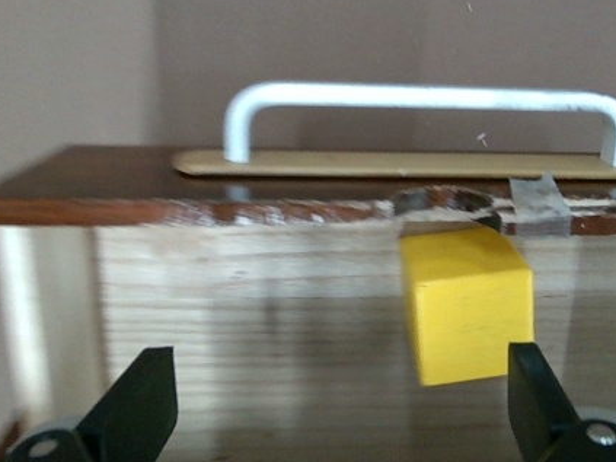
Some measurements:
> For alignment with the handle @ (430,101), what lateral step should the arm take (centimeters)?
3 centimeters right
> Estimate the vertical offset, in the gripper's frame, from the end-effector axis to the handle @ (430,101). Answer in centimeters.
7 centimeters up
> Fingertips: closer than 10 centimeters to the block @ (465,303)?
Yes
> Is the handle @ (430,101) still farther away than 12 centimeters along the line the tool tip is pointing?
No
